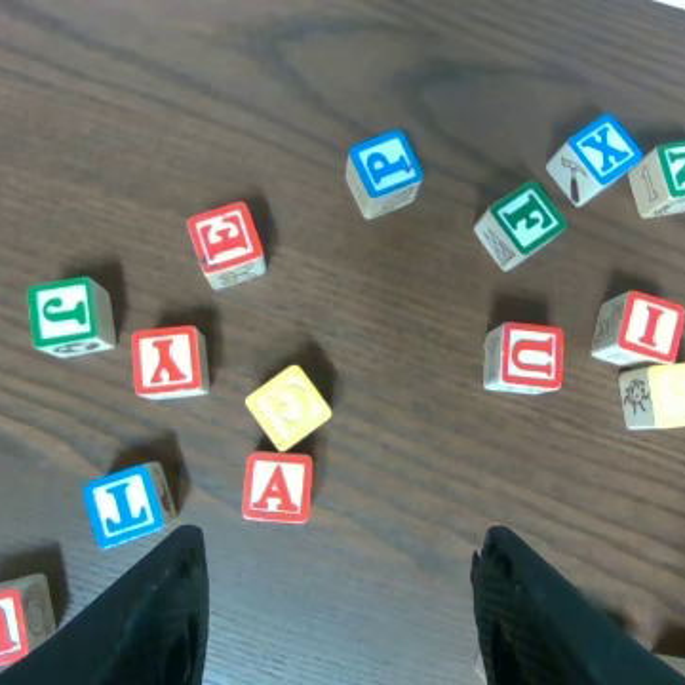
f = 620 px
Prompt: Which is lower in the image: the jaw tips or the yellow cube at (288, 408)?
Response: The jaw tips

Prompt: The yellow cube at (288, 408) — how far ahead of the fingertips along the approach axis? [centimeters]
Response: 17.2 centimeters

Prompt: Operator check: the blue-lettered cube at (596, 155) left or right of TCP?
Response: Right

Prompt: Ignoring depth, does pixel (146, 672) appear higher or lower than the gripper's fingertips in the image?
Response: Lower

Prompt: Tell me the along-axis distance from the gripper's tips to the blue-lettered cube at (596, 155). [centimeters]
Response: 25.4 centimeters

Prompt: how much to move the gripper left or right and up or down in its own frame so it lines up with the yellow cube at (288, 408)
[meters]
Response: Left by 0.022 meters / down by 0.080 meters

